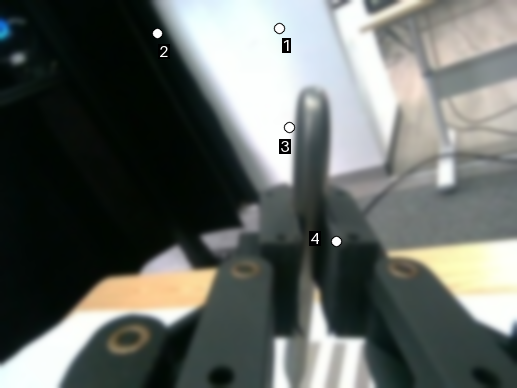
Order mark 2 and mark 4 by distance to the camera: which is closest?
Should be mark 4.
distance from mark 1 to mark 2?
Best guess: 0.58 m.
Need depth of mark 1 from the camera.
The depth is 1.51 m.
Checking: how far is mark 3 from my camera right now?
1.76 m from the camera.
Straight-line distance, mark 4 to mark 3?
That's roughly 1.72 m.
